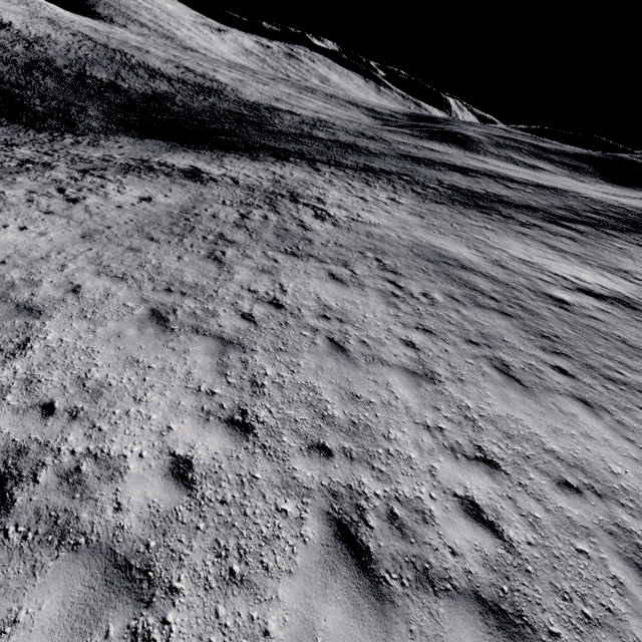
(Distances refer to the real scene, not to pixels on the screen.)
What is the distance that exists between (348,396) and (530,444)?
3.45 meters

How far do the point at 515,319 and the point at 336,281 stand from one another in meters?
6.09

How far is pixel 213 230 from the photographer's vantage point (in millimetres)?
13211

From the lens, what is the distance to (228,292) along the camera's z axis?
880 cm

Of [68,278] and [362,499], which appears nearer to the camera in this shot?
[362,499]

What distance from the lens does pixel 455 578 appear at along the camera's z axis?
383cm

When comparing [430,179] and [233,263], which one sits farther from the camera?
[430,179]

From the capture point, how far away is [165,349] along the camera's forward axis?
6.34 m

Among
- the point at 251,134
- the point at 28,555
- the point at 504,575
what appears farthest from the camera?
the point at 251,134

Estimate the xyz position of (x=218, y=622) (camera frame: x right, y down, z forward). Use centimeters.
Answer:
(-99, 292, 311)

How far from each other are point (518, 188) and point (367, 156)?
19498mm

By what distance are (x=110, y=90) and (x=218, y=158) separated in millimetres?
44533

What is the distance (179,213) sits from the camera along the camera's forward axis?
14.6 metres

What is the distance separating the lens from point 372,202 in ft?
79.2

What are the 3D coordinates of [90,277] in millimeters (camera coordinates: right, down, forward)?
(-5878, -1114, 8195)

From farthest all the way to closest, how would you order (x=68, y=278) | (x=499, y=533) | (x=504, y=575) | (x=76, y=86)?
(x=76, y=86) → (x=68, y=278) → (x=499, y=533) → (x=504, y=575)

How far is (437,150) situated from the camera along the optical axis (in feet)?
209

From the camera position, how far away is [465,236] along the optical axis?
790 inches

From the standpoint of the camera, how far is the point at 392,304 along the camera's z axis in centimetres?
1001

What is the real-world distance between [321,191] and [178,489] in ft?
78.5

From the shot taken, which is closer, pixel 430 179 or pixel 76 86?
pixel 430 179

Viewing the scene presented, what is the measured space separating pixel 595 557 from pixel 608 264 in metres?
22.4

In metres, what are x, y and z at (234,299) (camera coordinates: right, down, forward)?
(-2.30, -0.57, 8.52)
